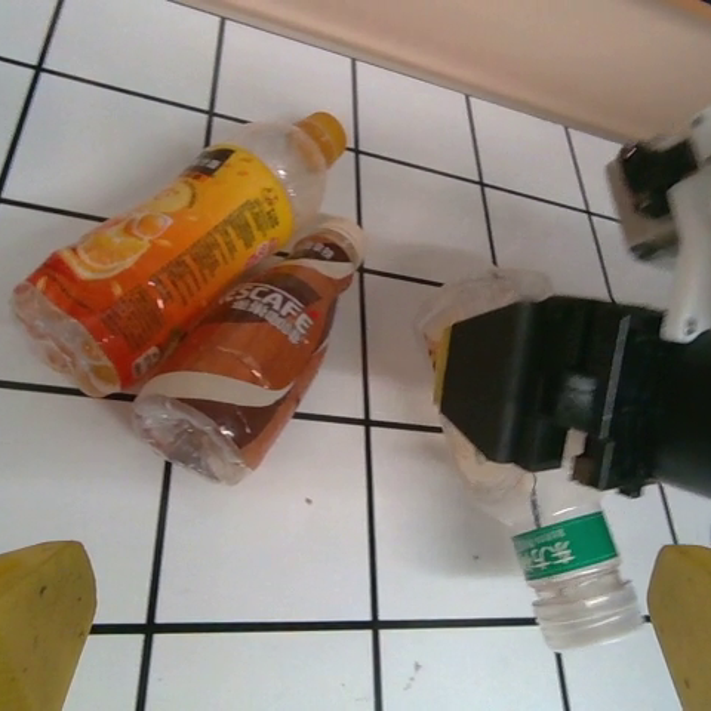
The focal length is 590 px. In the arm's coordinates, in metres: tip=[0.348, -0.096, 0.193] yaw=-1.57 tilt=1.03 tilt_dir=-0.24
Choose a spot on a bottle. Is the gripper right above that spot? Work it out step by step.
Bottle: at (114, 299)
Going straight down, the gripper lands at: (203, 644)
Offset right in the image: about -0.060 m
Offset up in the image: about 0.118 m
Image right, in the arm's axes = (cos(yaw), sin(yaw)) = (cos(-1.57), sin(-1.57)) = (0.001, -1.000)
Image up, in the arm's axes = (-sin(yaw), cos(yaw)) = (1.000, 0.001)
Move = offset right * image right + offset up * image up = -0.060 * (0.001, -1.000) + 0.118 * (1.000, 0.001) = (0.118, 0.060) m
Goal = tip + move = (0.348, -0.096) + (0.118, 0.060) = (0.466, -0.036) m
Length of the move = sqrt(0.118^2 + 0.060^2) = 0.132 m
Lined up (within 0.02 m)? 0.132 >= 0.02, so no
